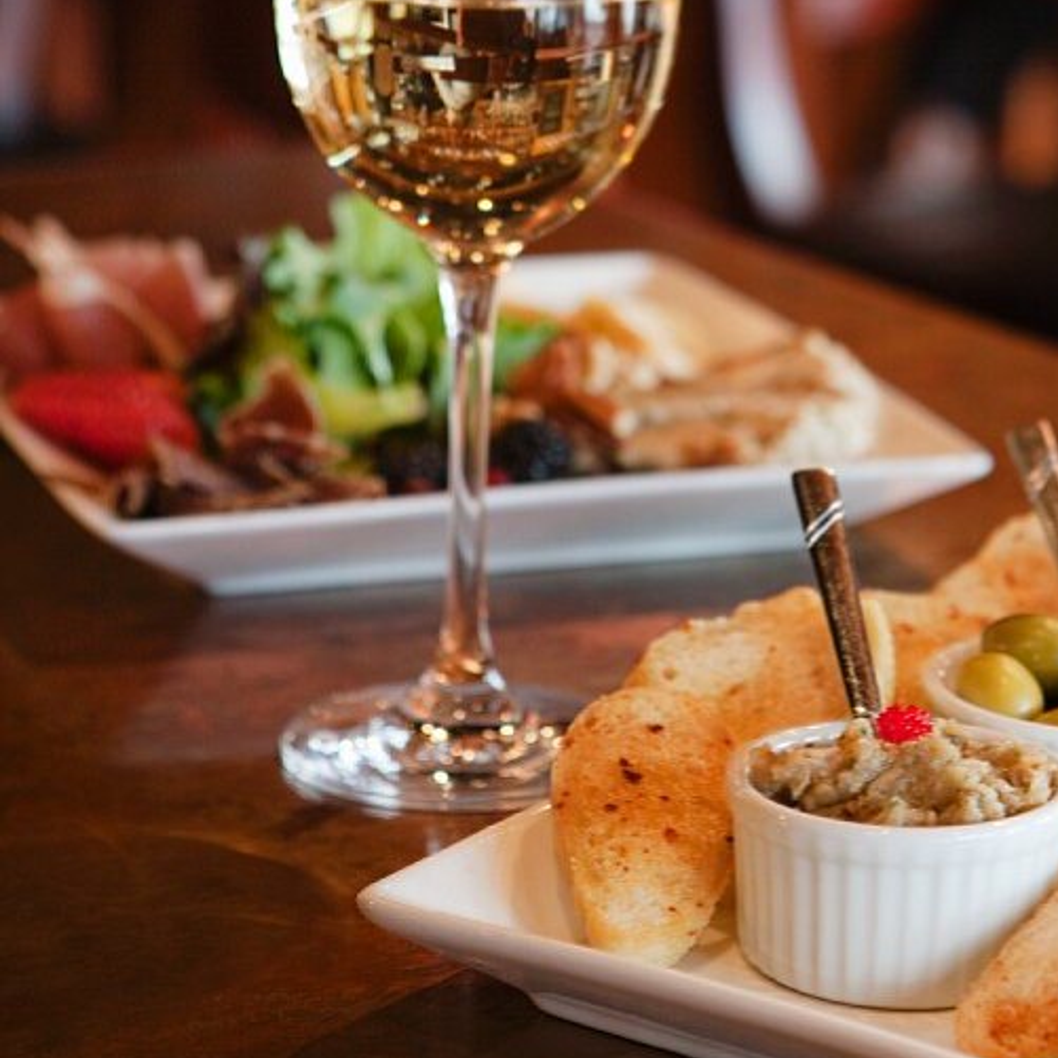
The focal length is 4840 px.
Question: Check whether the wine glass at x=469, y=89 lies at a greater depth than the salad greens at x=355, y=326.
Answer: no

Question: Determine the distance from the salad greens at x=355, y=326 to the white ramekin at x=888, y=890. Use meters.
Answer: It comes to 0.335 meters.

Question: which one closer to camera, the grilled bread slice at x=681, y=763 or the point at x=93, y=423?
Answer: The grilled bread slice at x=681, y=763 is closer to the camera.

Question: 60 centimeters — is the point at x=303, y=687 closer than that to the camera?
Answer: no

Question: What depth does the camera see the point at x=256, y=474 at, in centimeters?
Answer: Somewhere near 107.3 centimeters.

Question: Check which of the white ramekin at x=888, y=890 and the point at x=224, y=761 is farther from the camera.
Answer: The farther one is the point at x=224, y=761.

